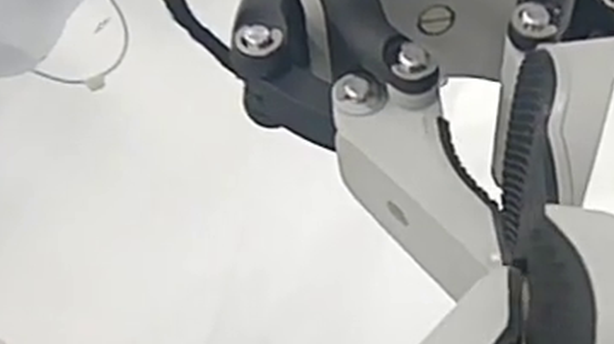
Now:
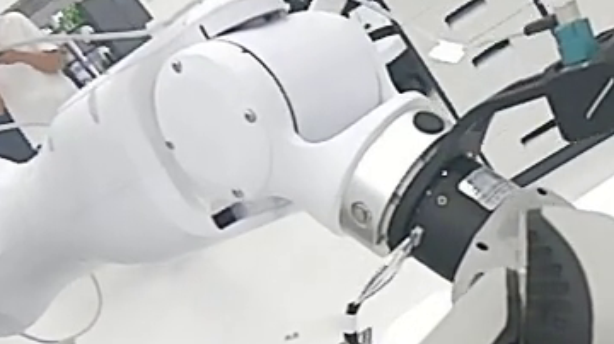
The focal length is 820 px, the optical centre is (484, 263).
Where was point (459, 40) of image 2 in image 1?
out of view
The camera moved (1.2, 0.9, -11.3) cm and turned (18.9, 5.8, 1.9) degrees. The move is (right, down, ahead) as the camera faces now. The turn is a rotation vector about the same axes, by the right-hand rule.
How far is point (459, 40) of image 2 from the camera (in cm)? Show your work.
In image 1: out of view, so can't triangulate
Depth by eye ~ 212.2 cm
